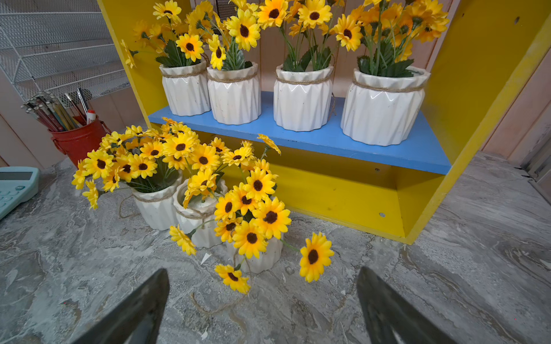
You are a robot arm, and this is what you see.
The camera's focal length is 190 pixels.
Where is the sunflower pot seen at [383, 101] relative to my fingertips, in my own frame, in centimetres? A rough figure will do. 15 centimeters to the right, 5 centimeters up and 19 centimeters forward to reach the sunflower pot seen at [383, 101].
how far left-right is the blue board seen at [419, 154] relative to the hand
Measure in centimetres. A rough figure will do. Around 20 centimeters to the right.
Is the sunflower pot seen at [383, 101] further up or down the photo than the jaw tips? In the photo, the sunflower pot seen at [383, 101] appears further up.
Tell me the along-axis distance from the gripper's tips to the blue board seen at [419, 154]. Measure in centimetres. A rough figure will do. The blue board seen at [419, 154]: 17 centimeters.
